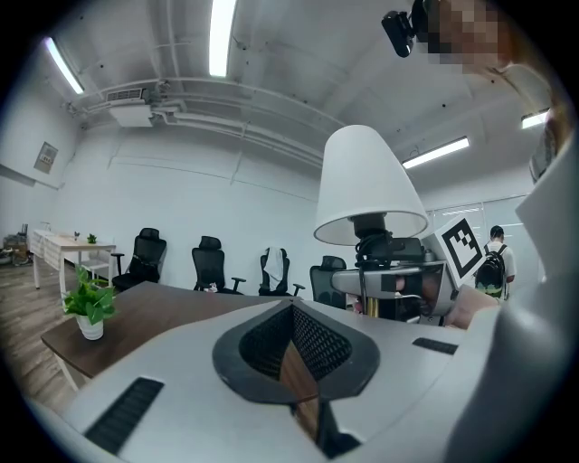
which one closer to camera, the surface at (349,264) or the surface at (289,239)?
The surface at (289,239)
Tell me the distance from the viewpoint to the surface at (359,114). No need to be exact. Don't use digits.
One hundred ninety-one centimetres
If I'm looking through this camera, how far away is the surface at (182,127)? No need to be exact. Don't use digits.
One hundred eighty-one centimetres
